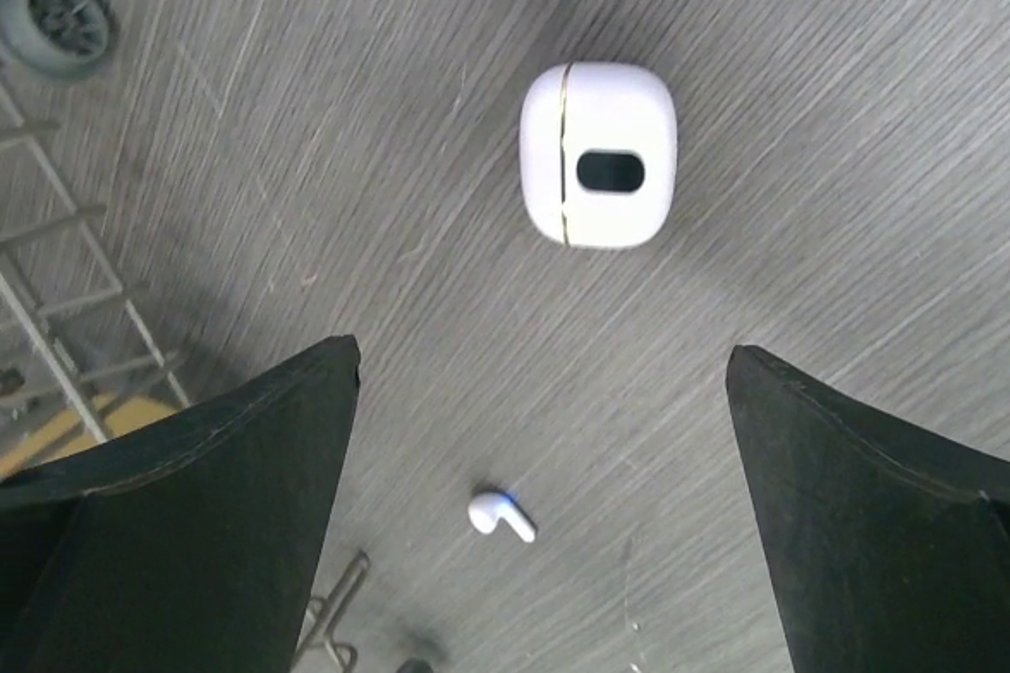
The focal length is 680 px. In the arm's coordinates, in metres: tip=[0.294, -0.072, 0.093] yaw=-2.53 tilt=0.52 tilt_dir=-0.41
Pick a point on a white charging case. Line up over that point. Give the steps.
White charging case: at (596, 124)
Going straight down, the gripper lands at: (601, 256)
Offset right in the image ≈ -0.001 m
Offset up in the image ≈ 0.041 m
Image right, in the arm's axes = (cos(yaw), sin(yaw)) = (cos(-2.53), sin(-2.53)) = (-0.819, -0.574)
Image up, in the arm's axes = (-sin(yaw), cos(yaw)) = (0.574, -0.819)
Move = offset right × image right + offset up × image up = -0.001 × (-0.819, -0.574) + 0.041 × (0.574, -0.819) = (0.024, -0.033) m
Goal = tip + move = (0.294, -0.072) + (0.024, -0.033) = (0.318, -0.105) m
Length of the move = √(0.024² + (-0.033)²) = 0.041 m
Lined up already (within 0.02 m)? 0.041 ≥ 0.02, so no
